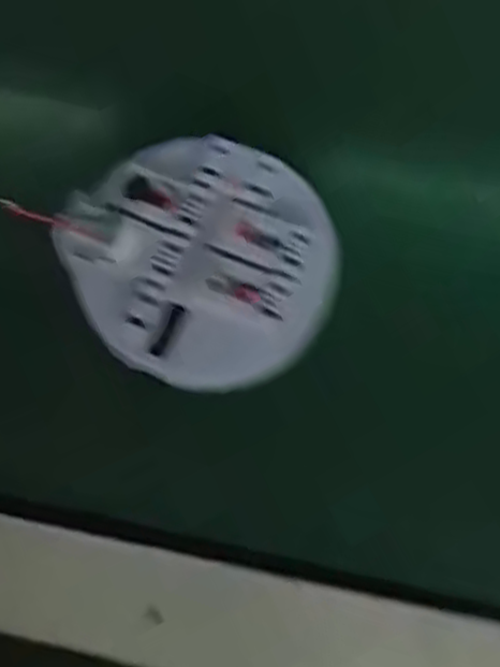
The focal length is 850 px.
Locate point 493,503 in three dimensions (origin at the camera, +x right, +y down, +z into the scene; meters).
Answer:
(0.174, 0.122, 0.620)

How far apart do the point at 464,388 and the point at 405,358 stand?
0.05 m

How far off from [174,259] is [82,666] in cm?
15.4

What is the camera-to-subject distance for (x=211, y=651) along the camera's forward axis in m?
0.29

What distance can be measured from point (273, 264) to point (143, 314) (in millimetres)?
54

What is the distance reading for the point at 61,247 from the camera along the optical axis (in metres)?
0.33

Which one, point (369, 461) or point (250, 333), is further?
point (369, 461)

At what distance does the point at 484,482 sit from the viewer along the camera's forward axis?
0.62 m

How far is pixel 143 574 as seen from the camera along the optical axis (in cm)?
30.5

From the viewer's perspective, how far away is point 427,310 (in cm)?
58.6

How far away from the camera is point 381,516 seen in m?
0.61

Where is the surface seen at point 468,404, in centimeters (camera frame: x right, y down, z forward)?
(15.4, 5.0, 61.1)

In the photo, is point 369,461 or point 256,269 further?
point 369,461

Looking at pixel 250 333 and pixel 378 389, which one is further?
pixel 378 389

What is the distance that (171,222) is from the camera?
340 millimetres

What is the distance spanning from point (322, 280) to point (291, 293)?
0.051ft

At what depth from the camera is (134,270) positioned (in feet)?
1.08

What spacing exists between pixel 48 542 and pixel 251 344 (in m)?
0.11

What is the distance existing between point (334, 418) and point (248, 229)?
0.28 m

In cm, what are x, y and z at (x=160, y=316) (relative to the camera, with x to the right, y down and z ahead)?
(-3.5, -0.7, 32.9)

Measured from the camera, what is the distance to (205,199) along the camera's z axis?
0.34 m
